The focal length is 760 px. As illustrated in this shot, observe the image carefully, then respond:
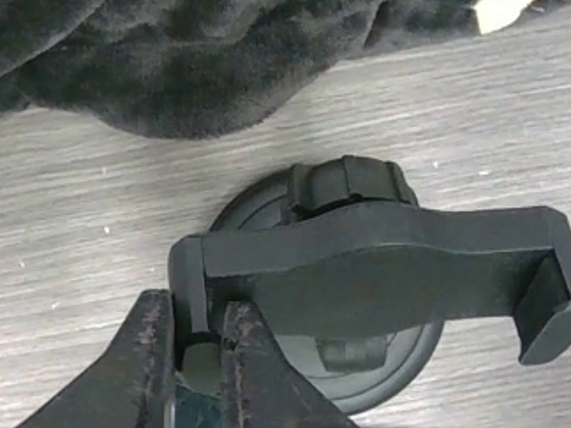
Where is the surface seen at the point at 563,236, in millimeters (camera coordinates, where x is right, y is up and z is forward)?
(54, -5, 157)

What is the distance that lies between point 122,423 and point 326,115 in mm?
280

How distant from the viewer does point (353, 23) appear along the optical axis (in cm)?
29.8

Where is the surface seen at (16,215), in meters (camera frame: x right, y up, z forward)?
(-0.126, -0.001, 0.345)

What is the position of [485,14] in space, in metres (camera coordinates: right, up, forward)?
(0.078, 0.079, 0.311)

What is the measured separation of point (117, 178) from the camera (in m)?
0.347

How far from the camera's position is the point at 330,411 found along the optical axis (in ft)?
0.295

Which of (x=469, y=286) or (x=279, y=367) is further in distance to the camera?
(x=469, y=286)

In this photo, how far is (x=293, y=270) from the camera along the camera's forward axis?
0.470ft

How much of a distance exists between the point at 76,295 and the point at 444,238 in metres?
0.237

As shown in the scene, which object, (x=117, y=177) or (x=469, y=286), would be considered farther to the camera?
(x=117, y=177)

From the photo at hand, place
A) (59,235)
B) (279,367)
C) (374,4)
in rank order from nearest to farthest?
(279,367) < (374,4) < (59,235)

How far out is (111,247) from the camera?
34.7 cm

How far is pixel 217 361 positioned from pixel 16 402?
243 millimetres

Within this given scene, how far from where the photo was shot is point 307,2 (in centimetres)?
28.5

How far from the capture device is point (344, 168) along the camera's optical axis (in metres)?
0.161

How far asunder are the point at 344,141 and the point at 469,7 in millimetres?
80

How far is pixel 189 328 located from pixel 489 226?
0.206ft

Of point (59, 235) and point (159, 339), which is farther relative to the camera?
point (59, 235)

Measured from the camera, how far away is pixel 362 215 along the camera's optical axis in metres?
0.149

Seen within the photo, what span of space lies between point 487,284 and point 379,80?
21.0 centimetres

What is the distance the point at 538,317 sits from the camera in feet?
0.510

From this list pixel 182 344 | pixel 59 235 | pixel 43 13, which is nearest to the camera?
pixel 182 344
